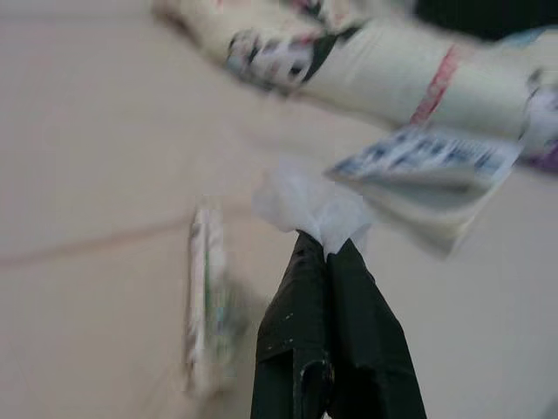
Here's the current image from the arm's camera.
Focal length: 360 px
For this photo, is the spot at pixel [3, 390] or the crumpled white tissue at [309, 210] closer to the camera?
the crumpled white tissue at [309, 210]
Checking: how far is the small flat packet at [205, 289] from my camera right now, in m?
0.233 meters
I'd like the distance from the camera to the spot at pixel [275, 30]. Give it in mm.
545 millimeters
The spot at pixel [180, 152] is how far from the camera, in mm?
358 millimeters
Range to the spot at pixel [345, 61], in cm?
45.9 centimeters
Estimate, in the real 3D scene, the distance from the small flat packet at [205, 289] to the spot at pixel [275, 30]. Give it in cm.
45.4 centimeters
